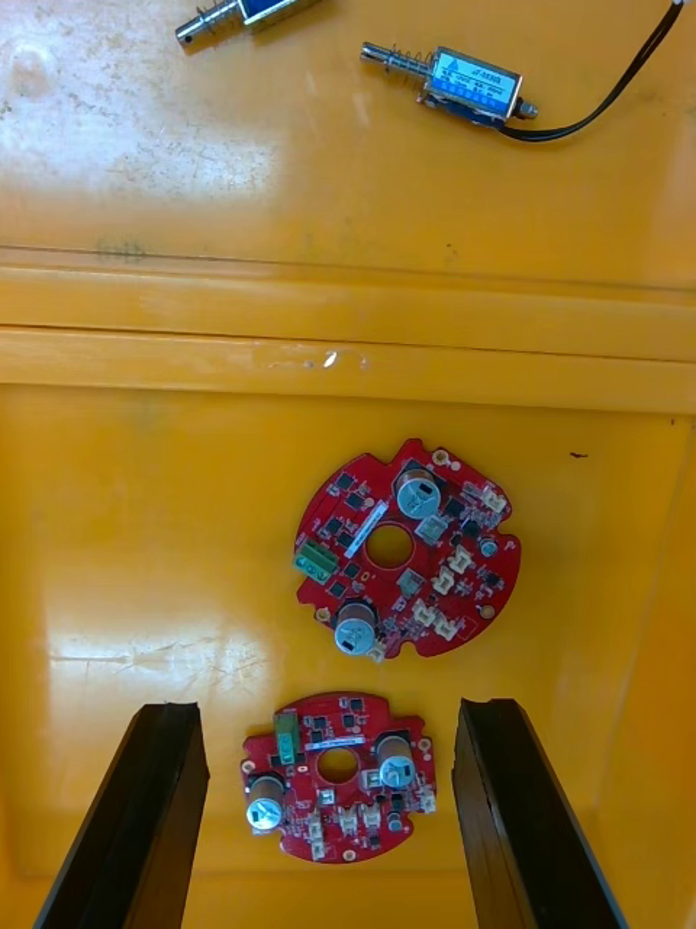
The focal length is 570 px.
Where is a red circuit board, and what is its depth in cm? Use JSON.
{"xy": [377, 817], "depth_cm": 27.2}
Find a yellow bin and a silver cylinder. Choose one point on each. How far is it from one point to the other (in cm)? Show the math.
Yellow bin: at (189, 308), depth ≈ 15.0 cm
Silver cylinder: at (395, 759), depth ≈ 25.3 cm
Difference across the image ≈ 18.7 cm
Depth difference = 25.3 − 15.0 = 10.3 cm
Distance = √(difference across the image² + depth difference²) = √(18.7² + 10.3²) = 21.3 cm
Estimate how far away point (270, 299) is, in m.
0.150
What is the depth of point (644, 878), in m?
0.263
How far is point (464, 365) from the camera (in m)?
0.157
